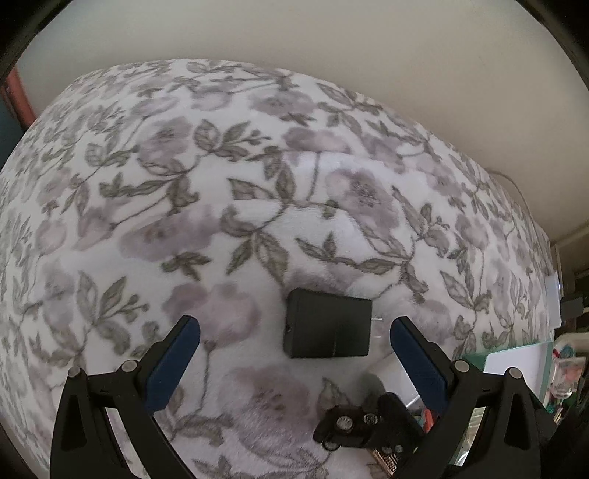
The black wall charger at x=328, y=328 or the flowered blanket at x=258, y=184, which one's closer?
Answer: the black wall charger
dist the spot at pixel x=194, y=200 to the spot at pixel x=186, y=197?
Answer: 0.8 centimetres
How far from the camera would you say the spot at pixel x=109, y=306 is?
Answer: 12.9 centimetres
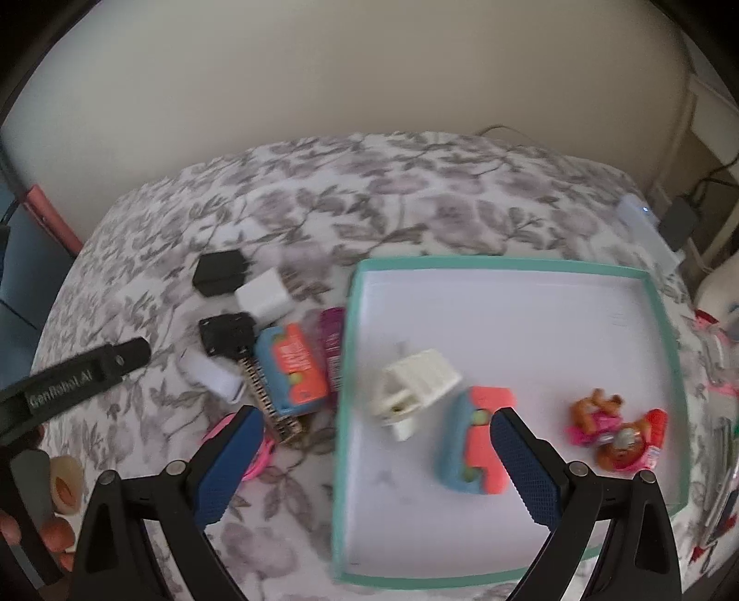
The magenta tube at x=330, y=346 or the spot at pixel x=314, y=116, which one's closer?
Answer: the magenta tube at x=330, y=346
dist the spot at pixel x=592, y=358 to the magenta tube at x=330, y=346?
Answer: 21.9 centimetres
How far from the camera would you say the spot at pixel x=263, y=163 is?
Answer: 38.9 centimetres
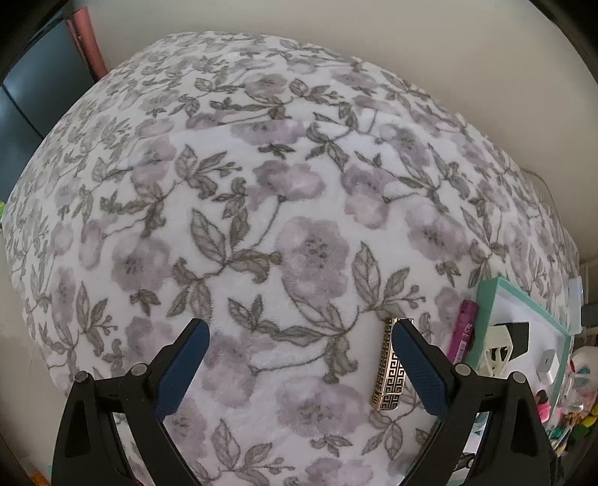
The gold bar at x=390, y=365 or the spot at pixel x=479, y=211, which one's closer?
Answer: the gold bar at x=390, y=365
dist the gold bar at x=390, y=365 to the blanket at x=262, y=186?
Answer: 19.6 centimetres
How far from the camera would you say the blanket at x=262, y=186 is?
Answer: 21.5 centimetres
